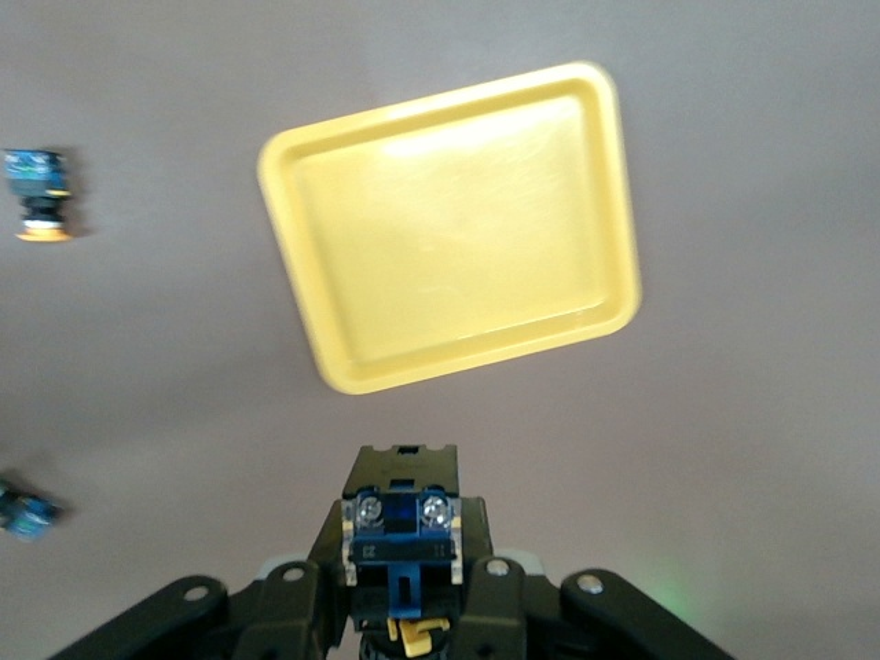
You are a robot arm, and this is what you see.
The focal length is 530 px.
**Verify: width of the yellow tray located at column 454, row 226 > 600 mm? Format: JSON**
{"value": false}

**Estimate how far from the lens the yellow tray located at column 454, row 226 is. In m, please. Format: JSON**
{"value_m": 0.533}

